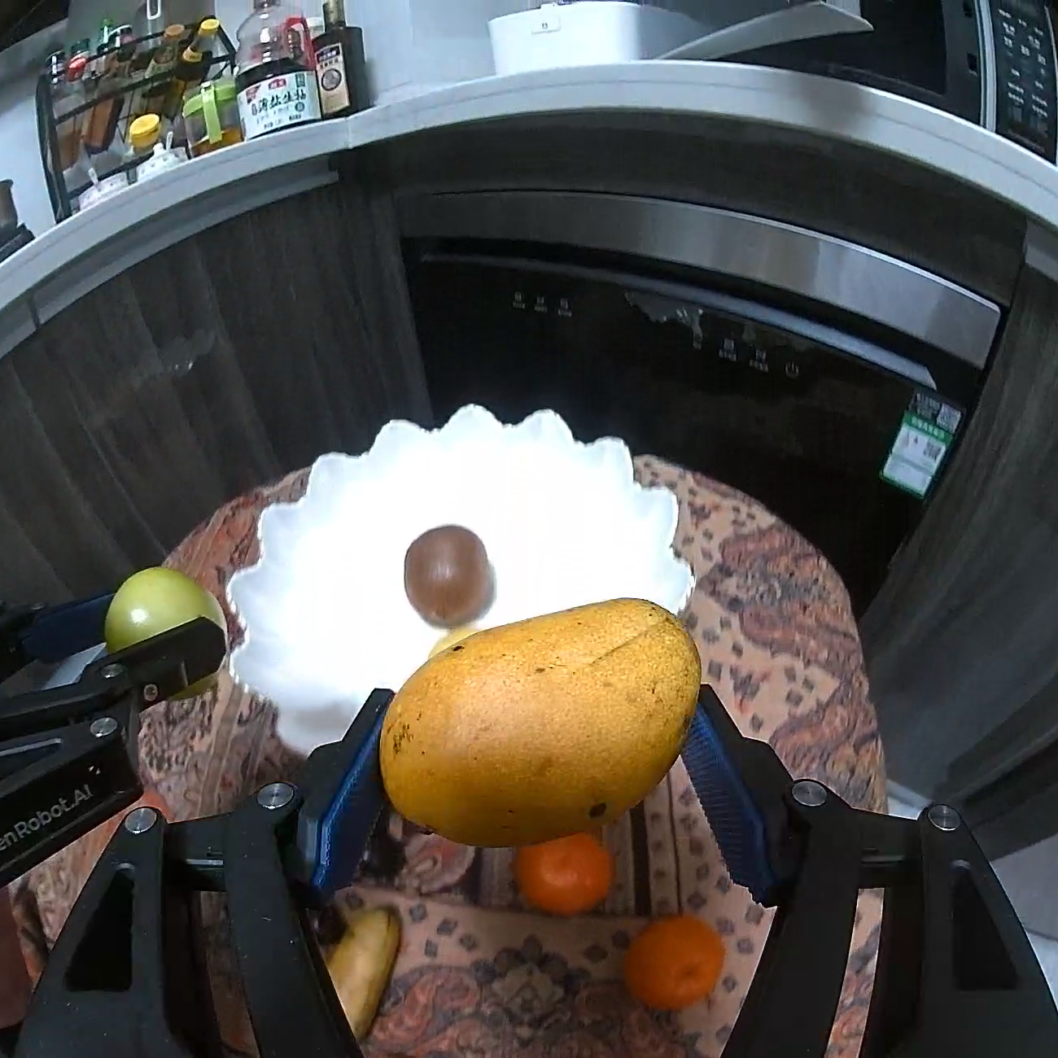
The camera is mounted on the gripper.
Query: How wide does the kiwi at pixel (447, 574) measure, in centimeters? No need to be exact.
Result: 6 centimeters
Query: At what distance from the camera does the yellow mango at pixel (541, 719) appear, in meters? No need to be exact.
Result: 0.09 meters
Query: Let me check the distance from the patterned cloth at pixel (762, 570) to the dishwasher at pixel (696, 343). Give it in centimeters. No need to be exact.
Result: 20 centimeters
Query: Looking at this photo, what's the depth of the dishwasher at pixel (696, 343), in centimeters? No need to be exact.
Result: 38 centimeters
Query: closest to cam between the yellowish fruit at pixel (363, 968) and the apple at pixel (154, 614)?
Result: the apple
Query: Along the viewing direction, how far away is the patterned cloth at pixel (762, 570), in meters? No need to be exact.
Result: 0.35 meters
